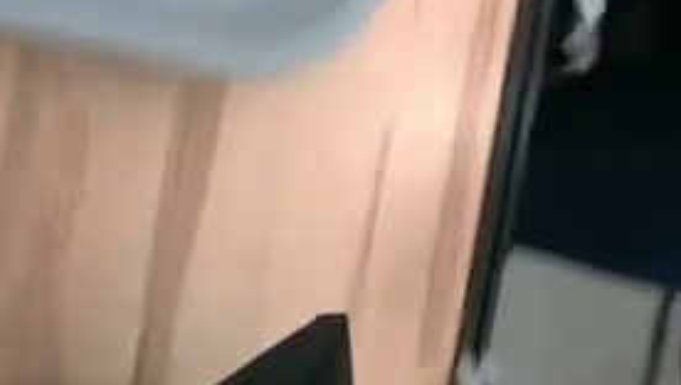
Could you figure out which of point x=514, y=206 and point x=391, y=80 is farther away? Of the two, point x=514, y=206 and point x=391, y=80, the farther is point x=514, y=206.
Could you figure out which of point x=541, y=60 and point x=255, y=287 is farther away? Of the two, point x=541, y=60 and point x=255, y=287, the farther is point x=541, y=60.
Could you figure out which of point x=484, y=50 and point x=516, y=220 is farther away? Of the two, point x=484, y=50 and point x=516, y=220, the farther is point x=516, y=220.
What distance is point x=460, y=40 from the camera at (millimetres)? The distance from the camera to point x=460, y=40 is 346 millimetres.
